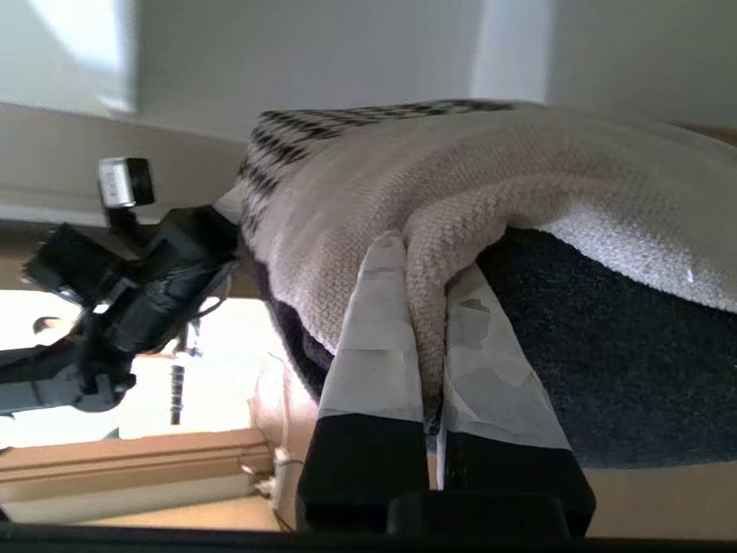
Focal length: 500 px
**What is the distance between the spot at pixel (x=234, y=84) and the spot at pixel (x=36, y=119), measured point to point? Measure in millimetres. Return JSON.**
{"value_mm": 208}

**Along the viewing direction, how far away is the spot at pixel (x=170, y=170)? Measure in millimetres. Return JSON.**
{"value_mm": 574}

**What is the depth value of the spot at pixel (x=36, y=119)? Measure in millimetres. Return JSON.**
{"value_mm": 514}

